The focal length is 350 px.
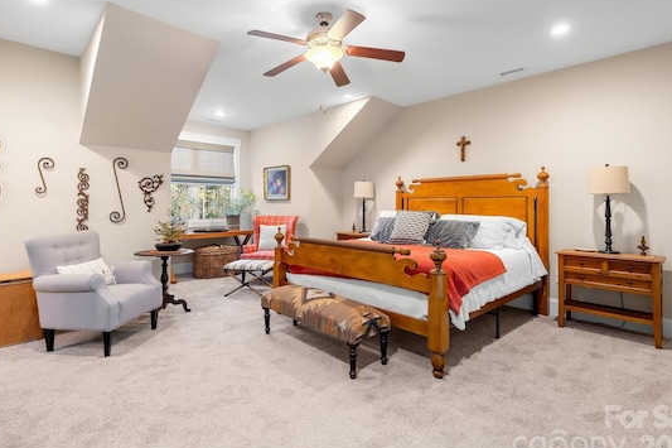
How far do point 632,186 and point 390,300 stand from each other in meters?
2.70

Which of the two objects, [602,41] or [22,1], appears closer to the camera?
[22,1]

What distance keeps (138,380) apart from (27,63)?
3.11 m

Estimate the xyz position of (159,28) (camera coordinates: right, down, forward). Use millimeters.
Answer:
(-1472, -1630, 2832)

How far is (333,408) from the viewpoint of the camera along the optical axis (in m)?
2.08

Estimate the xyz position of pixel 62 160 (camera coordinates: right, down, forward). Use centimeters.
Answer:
(-275, -64, 345)

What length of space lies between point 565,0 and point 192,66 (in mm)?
3157

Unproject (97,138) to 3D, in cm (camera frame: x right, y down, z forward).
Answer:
(-251, -90, 361)

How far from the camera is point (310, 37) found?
8.10 feet

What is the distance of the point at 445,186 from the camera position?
4.68 m

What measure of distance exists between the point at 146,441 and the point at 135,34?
9.58 feet

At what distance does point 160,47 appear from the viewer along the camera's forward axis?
118 inches

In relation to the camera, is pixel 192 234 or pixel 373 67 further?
pixel 192 234

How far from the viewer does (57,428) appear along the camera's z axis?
188cm

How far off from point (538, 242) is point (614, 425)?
2.28 m

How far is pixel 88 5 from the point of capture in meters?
2.55

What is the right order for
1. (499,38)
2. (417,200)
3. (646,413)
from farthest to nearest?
(417,200) → (499,38) → (646,413)

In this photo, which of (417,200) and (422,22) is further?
(417,200)

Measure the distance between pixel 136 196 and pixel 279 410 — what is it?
3116 mm

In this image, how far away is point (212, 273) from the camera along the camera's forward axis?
218 inches

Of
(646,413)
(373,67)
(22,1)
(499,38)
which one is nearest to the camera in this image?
(646,413)

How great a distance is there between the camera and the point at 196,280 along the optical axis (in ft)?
17.6

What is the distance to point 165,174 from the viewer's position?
4263 mm
